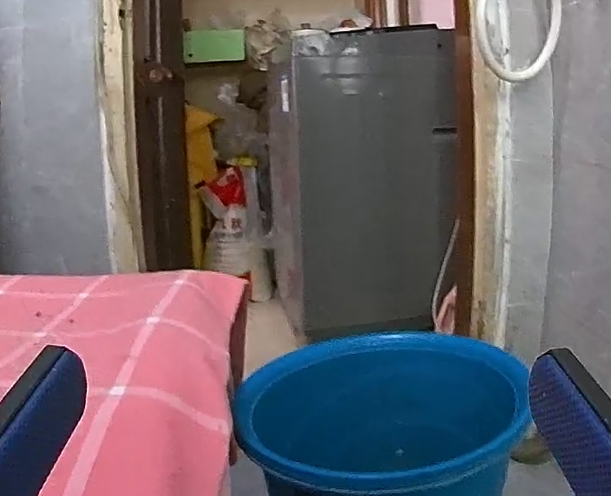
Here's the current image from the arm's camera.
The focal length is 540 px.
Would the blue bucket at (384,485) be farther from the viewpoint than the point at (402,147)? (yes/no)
no
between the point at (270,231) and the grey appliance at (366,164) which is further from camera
the point at (270,231)
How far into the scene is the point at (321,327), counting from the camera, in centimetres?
142.8 centimetres
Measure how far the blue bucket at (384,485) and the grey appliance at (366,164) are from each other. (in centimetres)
107.0 centimetres
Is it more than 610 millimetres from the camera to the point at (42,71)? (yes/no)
yes
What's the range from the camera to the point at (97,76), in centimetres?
86.9 centimetres
